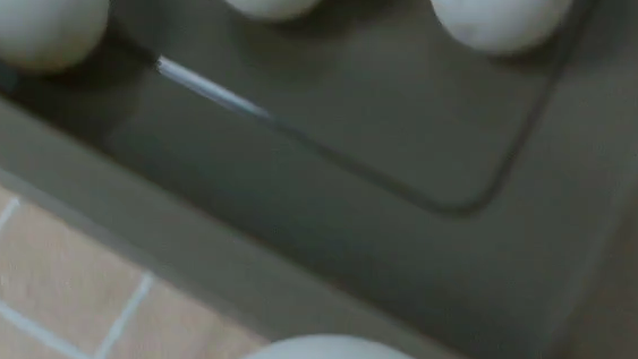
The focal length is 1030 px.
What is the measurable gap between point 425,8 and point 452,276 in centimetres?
8.4

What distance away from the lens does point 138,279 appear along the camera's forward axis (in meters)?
0.287

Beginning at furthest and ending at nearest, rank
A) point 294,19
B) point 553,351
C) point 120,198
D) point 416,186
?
point 294,19
point 416,186
point 553,351
point 120,198

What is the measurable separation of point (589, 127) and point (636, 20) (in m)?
0.037

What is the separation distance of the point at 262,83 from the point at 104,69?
49 millimetres

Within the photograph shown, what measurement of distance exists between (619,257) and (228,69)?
0.124 m

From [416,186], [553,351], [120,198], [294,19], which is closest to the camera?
[120,198]

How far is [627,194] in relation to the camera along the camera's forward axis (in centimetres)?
28.0

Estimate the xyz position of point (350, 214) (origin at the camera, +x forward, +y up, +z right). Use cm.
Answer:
(28.6, -1.0, 0.9)

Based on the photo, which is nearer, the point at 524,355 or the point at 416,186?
the point at 524,355

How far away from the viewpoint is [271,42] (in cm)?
30.9

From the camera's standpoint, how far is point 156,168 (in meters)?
0.297

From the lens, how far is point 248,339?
27.7 cm

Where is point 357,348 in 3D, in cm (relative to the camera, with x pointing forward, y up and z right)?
(11.1, -1.8, 0.4)

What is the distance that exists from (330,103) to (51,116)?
83mm

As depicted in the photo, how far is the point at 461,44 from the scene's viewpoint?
304 mm

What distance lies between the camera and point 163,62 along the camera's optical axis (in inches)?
12.22

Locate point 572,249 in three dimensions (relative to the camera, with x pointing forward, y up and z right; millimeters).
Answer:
(276, -19, 68)

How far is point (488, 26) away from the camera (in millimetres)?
278

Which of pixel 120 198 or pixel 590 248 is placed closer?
pixel 120 198

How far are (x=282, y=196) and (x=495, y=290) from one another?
0.064 m

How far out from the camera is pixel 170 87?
0.306 meters

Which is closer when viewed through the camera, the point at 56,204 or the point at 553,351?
the point at 56,204
